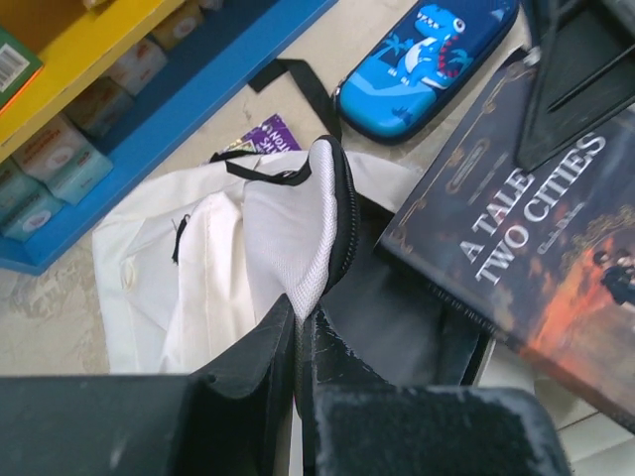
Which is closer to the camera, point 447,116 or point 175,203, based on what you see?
point 175,203

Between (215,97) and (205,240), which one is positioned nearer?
(205,240)

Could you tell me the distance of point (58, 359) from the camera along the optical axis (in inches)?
16.70

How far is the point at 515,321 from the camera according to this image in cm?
23.3

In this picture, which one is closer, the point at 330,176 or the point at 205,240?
the point at 330,176

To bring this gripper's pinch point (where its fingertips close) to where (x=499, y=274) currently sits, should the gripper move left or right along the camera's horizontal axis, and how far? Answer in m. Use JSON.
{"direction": "right", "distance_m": 0.115}

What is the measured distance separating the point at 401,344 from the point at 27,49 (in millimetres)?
413

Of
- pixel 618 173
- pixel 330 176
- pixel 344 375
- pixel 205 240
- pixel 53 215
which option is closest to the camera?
pixel 344 375

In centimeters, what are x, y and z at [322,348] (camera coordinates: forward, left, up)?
(9.3, 0.0, -2.6)

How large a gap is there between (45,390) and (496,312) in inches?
9.52

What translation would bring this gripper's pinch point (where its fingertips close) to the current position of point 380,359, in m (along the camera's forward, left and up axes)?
(0.156, -0.053, -0.069)

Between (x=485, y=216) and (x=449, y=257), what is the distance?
1.29 inches

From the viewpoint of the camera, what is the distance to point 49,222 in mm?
467

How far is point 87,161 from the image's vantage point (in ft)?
1.481

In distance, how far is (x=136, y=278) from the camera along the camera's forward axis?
330mm

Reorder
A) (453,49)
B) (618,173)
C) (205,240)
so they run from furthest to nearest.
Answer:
1. (453,49)
2. (205,240)
3. (618,173)

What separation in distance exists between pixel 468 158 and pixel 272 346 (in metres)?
0.196

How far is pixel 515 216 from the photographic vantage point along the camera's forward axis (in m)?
0.233

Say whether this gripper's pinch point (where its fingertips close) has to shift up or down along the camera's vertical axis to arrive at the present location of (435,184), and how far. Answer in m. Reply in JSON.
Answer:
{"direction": "up", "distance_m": 0.060}

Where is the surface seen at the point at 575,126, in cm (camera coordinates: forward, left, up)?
(21.7, -14.3, 6.5)

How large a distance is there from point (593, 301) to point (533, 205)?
0.216 ft

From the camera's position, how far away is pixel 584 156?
0.743 feet

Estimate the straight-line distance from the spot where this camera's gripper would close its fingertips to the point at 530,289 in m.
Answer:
0.156

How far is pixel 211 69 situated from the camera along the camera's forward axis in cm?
49.0

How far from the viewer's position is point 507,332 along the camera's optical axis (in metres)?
0.236

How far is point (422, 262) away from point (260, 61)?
1.190 ft

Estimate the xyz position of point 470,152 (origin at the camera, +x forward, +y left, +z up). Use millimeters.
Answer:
(241, -92, 56)
